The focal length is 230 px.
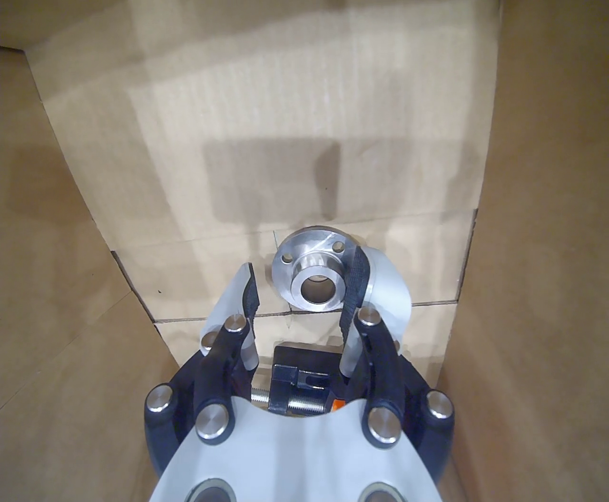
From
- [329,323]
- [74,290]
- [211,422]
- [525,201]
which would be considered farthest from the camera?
[329,323]

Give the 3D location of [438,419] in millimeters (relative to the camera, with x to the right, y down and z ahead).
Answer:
(38, 47, 61)

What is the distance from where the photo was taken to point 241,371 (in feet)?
0.256

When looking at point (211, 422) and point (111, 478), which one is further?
point (111, 478)

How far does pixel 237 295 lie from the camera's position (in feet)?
0.337

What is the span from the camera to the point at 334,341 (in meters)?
0.178

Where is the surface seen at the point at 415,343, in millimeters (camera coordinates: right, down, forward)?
(87, 72, 173)

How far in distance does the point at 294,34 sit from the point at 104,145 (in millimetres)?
111

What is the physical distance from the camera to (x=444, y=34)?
3.42 inches

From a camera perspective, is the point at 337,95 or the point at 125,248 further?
the point at 125,248

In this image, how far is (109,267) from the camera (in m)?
0.146

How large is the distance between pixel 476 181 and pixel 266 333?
0.547ft

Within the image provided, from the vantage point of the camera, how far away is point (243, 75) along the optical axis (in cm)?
9.9

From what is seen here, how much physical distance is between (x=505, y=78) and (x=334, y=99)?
7.2 cm

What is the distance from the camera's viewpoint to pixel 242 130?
111mm

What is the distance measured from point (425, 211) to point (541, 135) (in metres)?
0.057

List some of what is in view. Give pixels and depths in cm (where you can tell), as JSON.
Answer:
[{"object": "box walls", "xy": [547, 238], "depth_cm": 7.7}, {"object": "silver metal flange", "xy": [311, 276]}, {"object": "threaded screw", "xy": [306, 406], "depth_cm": 16.9}]

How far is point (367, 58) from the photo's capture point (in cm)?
9.4
